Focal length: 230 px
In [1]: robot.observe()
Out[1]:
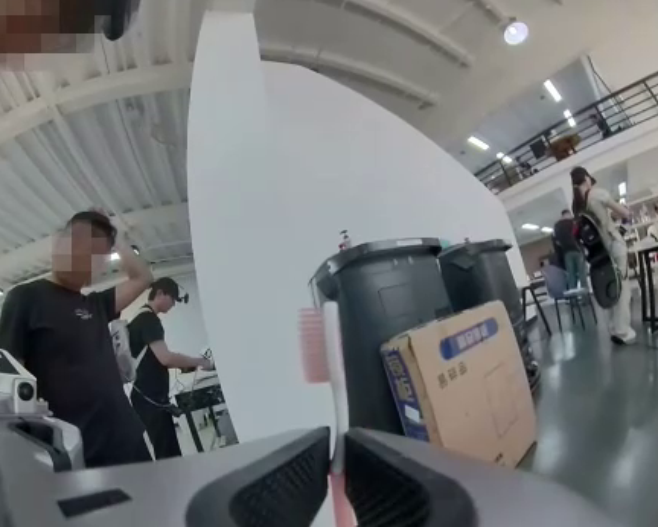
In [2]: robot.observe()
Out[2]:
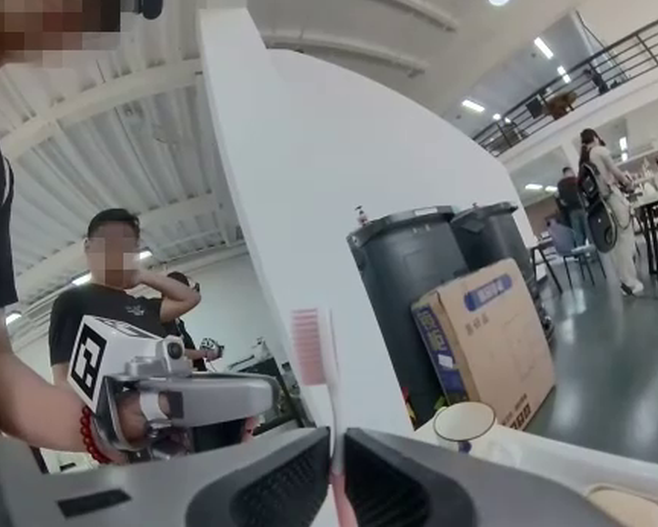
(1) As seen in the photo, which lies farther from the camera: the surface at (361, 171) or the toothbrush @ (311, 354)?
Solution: The surface at (361, 171)
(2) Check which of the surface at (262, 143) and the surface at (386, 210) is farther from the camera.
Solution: The surface at (386, 210)
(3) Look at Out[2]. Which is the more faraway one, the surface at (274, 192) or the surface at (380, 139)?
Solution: The surface at (380, 139)
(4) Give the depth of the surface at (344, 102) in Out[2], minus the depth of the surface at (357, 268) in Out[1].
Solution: 111.3 cm
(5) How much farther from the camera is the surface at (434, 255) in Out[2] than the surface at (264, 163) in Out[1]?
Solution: 37.2 cm
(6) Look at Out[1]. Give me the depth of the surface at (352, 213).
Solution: Approximately 155.2 cm
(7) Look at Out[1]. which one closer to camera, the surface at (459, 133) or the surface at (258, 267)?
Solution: The surface at (258, 267)
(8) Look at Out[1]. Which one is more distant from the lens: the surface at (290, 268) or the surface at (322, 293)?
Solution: The surface at (322, 293)
